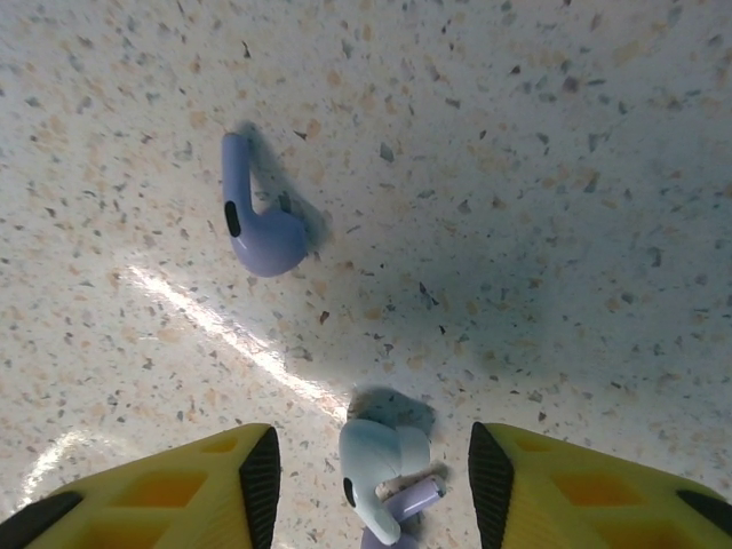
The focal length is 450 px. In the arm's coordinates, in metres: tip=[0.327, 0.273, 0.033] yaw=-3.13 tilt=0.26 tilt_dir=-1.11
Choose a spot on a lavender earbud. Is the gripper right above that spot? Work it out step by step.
Lavender earbud: at (260, 223)
Going straight down, the gripper lands at: (384, 393)
Gap right in the image ≈ -0.025 m
Gap up in the image ≈ 0.044 m
Image right, in the arm's axes = (cos(yaw), sin(yaw)) = (cos(-3.13), sin(-3.13)) = (-1.000, -0.012)
Image up, in the arm's axes = (-sin(yaw), cos(yaw)) = (0.012, -1.000)
Move = gap right · image right + gap up · image up = -0.025 · (-1.000, -0.012) + 0.044 · (0.012, -1.000) = (0.026, -0.044) m
New position = tip + move = (0.327, 0.273) + (0.026, -0.044) = (0.353, 0.229) m
Distance to move = √(0.026² + (-0.044)²) = 0.051 m
Lined up (within 0.02 m)? 0.051 ≥ 0.02, so no
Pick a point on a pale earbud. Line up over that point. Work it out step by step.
Pale earbud: at (368, 453)
Going straight down, the gripper lands at: (384, 393)
Gap right in the image ≈ -0.003 m
Gap up in the image ≈ -0.012 m
Image right, in the arm's axes = (cos(yaw), sin(yaw)) = (cos(-3.13), sin(-3.13)) = (-1.000, -0.012)
Image up, in the arm's axes = (-sin(yaw), cos(yaw)) = (0.012, -1.000)
Move = gap right · image right + gap up · image up = -0.003 · (-1.000, -0.012) + (-0.012) · (0.012, -1.000) = (0.003, 0.012) m
New position = tip + move = (0.327, 0.273) + (0.003, 0.012) = (0.330, 0.285) m
Distance to move = √(0.003² + 0.012²) = 0.012 m
Lined up already (within 0.02 m)? 0.012 < 0.02, so yes
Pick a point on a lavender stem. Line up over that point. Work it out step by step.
Lavender stem: at (408, 501)
Going straight down, the gripper lands at: (384, 393)
Gap right in the image ≈ 0.007 m
Gap up in the image ≈ -0.031 m
Image right, in the arm's axes = (cos(yaw), sin(yaw)) = (cos(-3.13), sin(-3.13)) = (-1.000, -0.012)
Image up, in the arm's axes = (-sin(yaw), cos(yaw)) = (0.012, -1.000)
Move = gap right · image right + gap up · image up = 0.007 · (-1.000, -0.012) + (-0.031) · (0.012, -1.000) = (-0.007, 0.031) m
New position = tip + move = (0.327, 0.273) + (-0.007, 0.031) = (0.320, 0.304) m
Distance to move = √((-0.007)² + 0.031²) = 0.032 m
Lined up already (within 0.02 m)? 0.032 ≥ 0.02, so no
